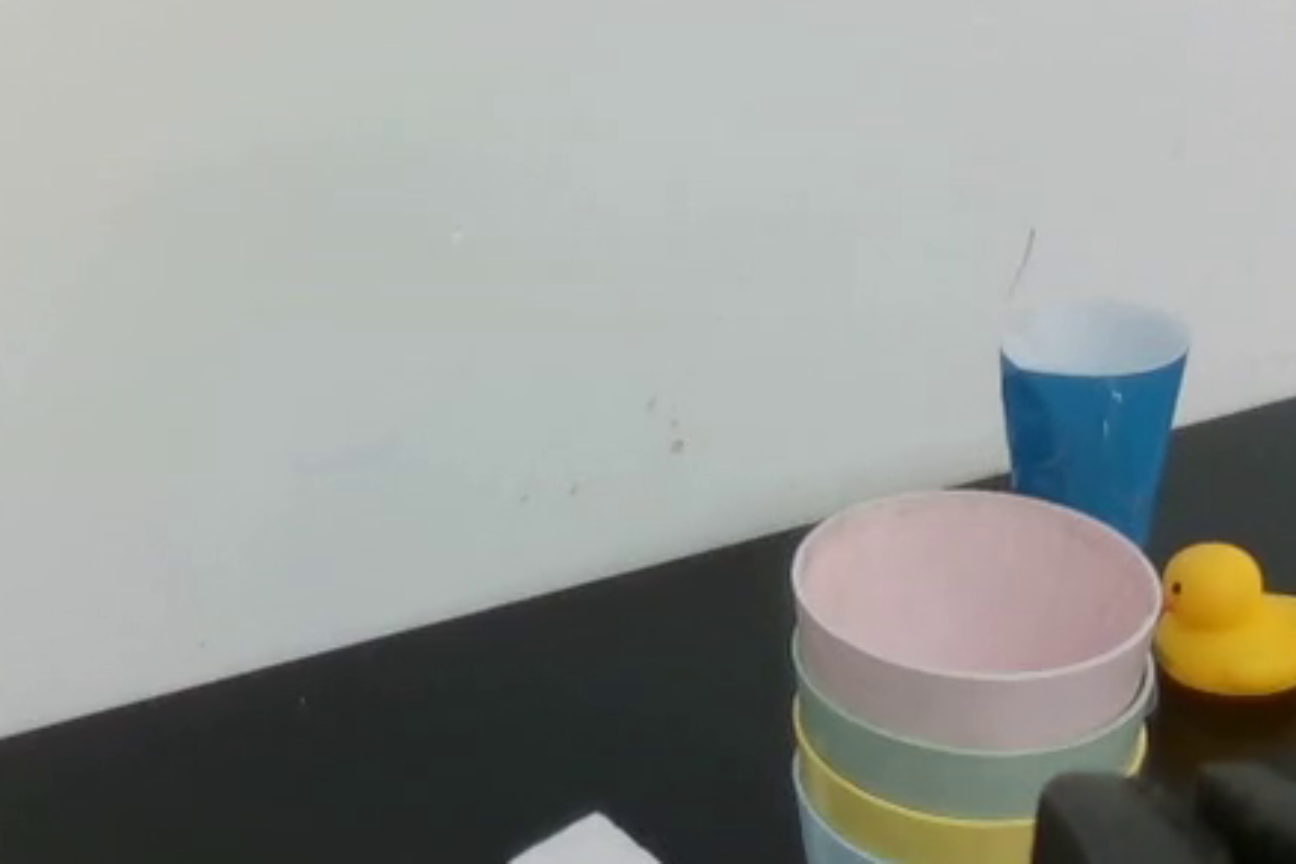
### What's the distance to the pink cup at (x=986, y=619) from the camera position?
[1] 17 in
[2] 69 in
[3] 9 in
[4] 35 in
[1] 17 in

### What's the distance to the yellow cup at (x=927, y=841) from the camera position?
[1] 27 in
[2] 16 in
[2] 16 in

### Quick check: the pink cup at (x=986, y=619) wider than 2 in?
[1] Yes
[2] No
[1] Yes

